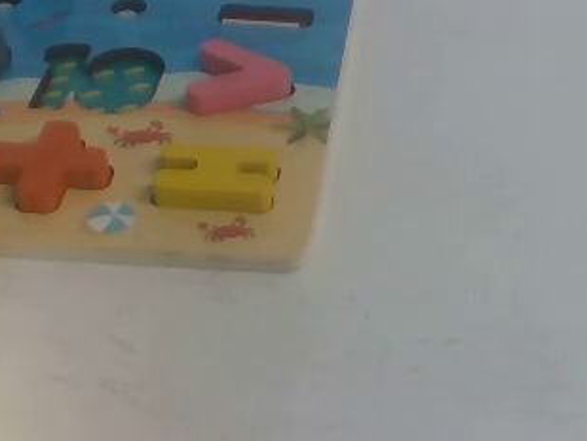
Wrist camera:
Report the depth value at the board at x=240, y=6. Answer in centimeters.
It's about 43.8 cm away.

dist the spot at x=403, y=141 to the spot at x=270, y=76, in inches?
approx 2.0 in

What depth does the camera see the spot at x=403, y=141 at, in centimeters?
Estimated at 37.7 cm.

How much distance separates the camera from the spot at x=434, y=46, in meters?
Roughly 0.422 m from the viewpoint.

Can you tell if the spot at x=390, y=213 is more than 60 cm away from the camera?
nope

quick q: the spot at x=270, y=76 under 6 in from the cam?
nope

